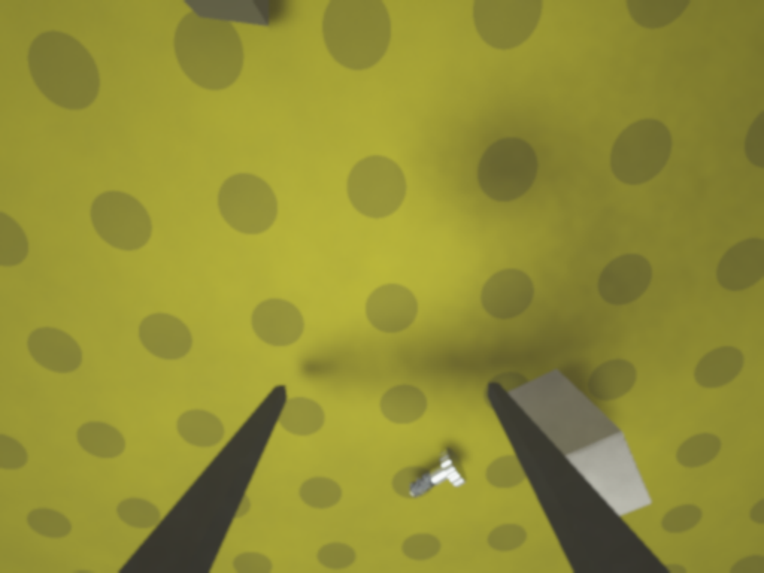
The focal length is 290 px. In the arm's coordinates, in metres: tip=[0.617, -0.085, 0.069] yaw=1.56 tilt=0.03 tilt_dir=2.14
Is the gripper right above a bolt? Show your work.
Bolt: at (440, 473)
Going straight down, the gripper lands at: (385, 367)
Error right in the picture ~ 0.031 m
Error up in the picture ~ -0.064 m
Picture right, in the arm's axes = (cos(yaw), sin(yaw)) = (cos(1.56), sin(1.56)) = (0.011, 1.000)
Picture up, in the arm's axes = (-sin(yaw), cos(yaw)) = (-1.000, 0.011)
Move = error right * picture right + error up * picture up = 0.031 * (0.011, 1.000) + (-0.064) * (-1.000, 0.011) = (0.064, 0.030) m
New position = tip + move = (0.617, -0.085) + (0.064, 0.030) = (0.681, -0.055) m
Length of the move = sqrt(0.064**2 + 0.030**2) = 0.071 m
Lined up (within 0.02 m)? 0.071 >= 0.02, so no
